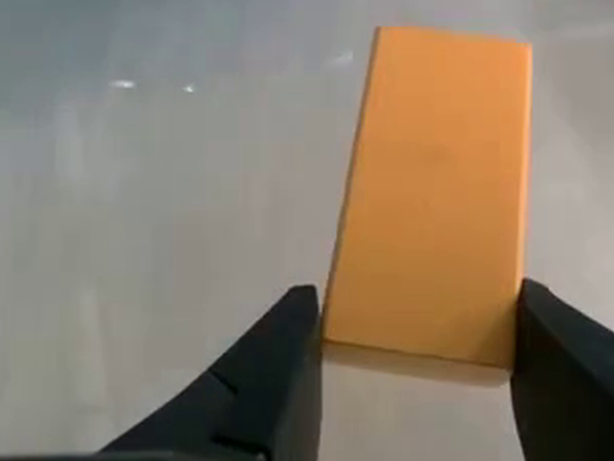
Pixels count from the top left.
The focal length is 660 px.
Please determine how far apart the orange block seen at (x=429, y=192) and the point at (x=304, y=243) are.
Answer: 0.063 m
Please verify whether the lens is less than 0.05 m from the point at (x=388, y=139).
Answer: no
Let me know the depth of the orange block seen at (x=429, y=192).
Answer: 0.104 m
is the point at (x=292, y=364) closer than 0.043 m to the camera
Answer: no
